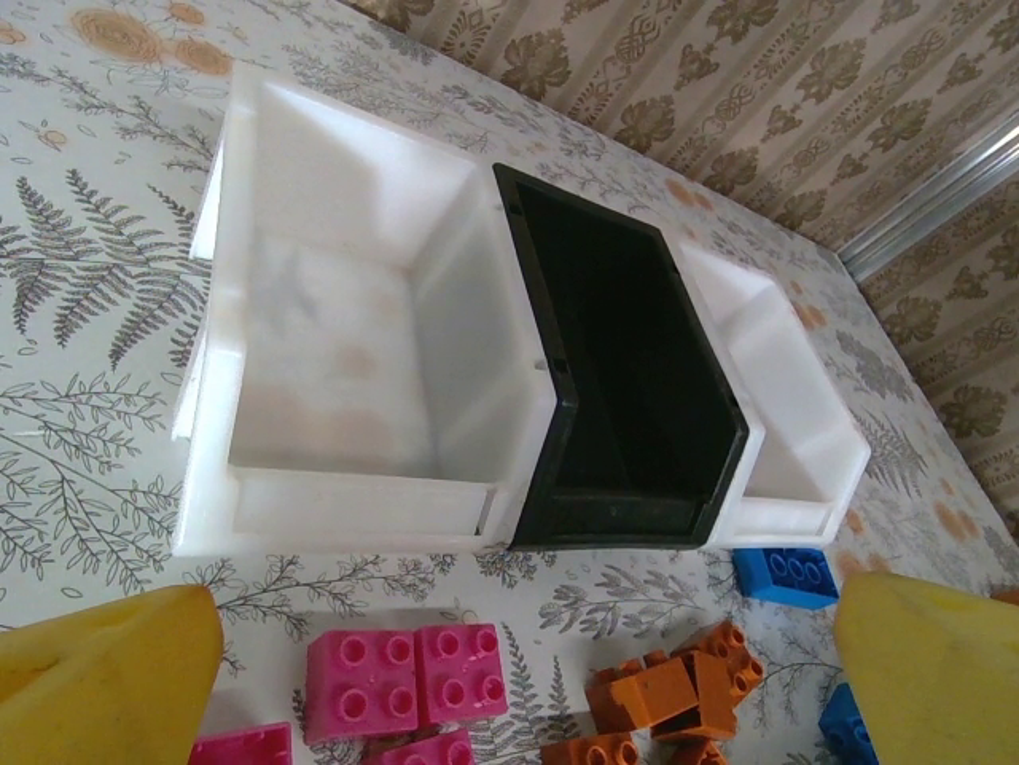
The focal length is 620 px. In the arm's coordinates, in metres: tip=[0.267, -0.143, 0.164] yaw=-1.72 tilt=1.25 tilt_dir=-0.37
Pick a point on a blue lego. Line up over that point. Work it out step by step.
Blue lego: pixel (790, 577)
Spot straight below the gripper: (282, 758)
Offset right in the image ≈ 0.268 m
Offset up in the image ≈ 0.116 m
Image right, in the arm's axes = (cos(yaw), sin(yaw)) = (cos(-1.72), sin(-1.72)) = (-0.149, -0.989)
Image up, in the arm's axes = (-sin(yaw), cos(yaw)) = (0.989, -0.149)
Move = offset right × image right + offset up × image up = 0.268 × (-0.149, -0.989) + 0.116 × (0.989, -0.149) = (0.075, -0.282) m
Target = tip + move = (0.267, -0.143) + (0.075, -0.282) = (0.342, -0.425) m
Length of the move = √(0.075² + (-0.282)²) = 0.292 m
Lined up already (within 0.02 m)? 0.292 ≥ 0.02, so no
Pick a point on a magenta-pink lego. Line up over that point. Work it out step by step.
Magenta-pink lego: pixel (359, 684)
Spot straight below the gripper: (282, 758)
Offset right in the image ≈ 0.020 m
Offset up in the image ≈ 0.023 m
Image right, in the arm's axes = (cos(yaw), sin(yaw)) = (cos(-1.72), sin(-1.72)) = (-0.149, -0.989)
Image up, in the arm's axes = (-sin(yaw), cos(yaw)) = (0.989, -0.149)
Move = offset right × image right + offset up × image up = 0.020 × (-0.149, -0.989) + 0.023 × (0.989, -0.149) = (0.020, -0.023) m
Target = tip + move = (0.267, -0.143) + (0.020, -0.023) = (0.287, -0.166) m
Length of the move = √(0.020² + (-0.023)²) = 0.030 m
Lined up already (within 0.02 m)? 0.030 ≥ 0.02, so no
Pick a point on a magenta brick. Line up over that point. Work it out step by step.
Magenta brick: pixel (252, 740)
Spot straight below the gripper: (282, 758)
Offset right in the image ≈ -0.010 m
Offset up in the image ≈ 0.004 m
Image right, in the arm's axes = (cos(yaw), sin(yaw)) = (cos(-1.72), sin(-1.72)) = (-0.149, -0.989)
Image up, in the arm's axes = (-sin(yaw), cos(yaw)) = (0.989, -0.149)
Move = offset right × image right + offset up × image up = -0.010 × (-0.149, -0.989) + 0.004 × (0.989, -0.149) = (0.005, 0.009) m
Target = tip + move = (0.267, -0.143) + (0.005, 0.009) = (0.272, -0.134) m
Length of the move = √(0.005² + 0.009²) = 0.010 m
Lined up already (within 0.02 m)? 0.010 < 0.02, so yes
